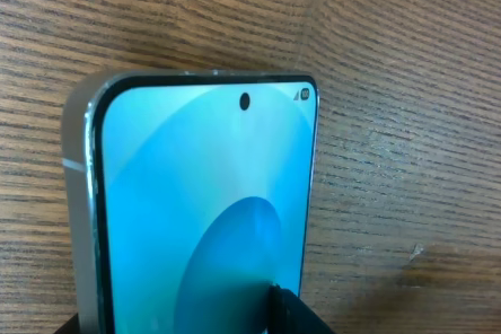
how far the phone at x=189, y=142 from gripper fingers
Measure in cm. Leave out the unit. 4.9
